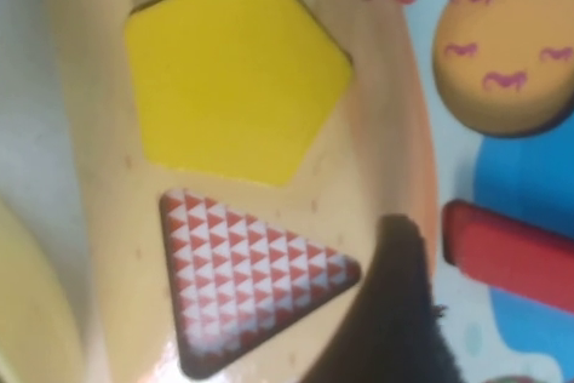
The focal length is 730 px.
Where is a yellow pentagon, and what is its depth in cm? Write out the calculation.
Pixel: (240, 75)
Edge pixels: (141, 128), (333, 42)
Size in pixels = √((333 − 141)² + (128 − 42)²) = 210 px
True size ≈ 3.3 cm
Depth = focal length × true size ÷ size in pixels = 730 × 3.3 ÷ 210 = 11.5 cm
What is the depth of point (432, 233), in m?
0.129
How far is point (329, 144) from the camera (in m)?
0.124
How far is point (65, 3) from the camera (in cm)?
11.7
